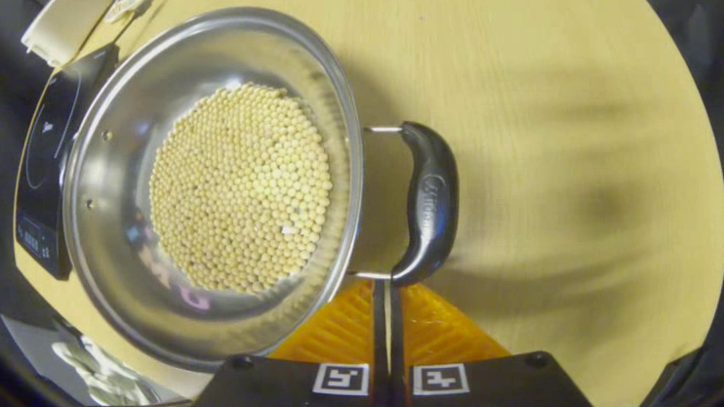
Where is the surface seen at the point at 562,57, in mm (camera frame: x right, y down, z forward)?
(163, -128, 190)

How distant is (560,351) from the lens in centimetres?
16.2

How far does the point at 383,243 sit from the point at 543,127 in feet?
0.47

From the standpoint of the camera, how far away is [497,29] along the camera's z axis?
0.21 m

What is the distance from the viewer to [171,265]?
236 mm

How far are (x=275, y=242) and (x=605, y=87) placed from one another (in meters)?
0.29

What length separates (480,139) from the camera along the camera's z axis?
0.653ft

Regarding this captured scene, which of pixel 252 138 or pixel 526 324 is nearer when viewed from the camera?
pixel 526 324

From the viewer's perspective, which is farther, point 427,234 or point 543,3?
point 543,3

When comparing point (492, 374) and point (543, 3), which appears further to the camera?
point (543, 3)

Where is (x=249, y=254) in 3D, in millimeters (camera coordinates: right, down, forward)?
(-82, 44, 219)

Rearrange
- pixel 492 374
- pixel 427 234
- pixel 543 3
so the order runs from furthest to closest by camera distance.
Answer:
1. pixel 543 3
2. pixel 427 234
3. pixel 492 374

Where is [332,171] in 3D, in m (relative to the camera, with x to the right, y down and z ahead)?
(-0.020, -0.024, 0.212)

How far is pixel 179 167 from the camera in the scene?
24.5cm

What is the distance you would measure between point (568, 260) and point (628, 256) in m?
0.05

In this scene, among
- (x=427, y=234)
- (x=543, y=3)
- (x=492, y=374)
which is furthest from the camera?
(x=543, y=3)

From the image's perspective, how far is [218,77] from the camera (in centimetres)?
23.7

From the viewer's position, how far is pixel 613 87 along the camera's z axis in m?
0.18

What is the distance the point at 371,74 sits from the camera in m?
0.23

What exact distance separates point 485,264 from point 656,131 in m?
0.19

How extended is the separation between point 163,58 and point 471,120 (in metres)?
0.27

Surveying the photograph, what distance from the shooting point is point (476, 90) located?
0.671 ft

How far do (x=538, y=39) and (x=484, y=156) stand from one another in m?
0.13
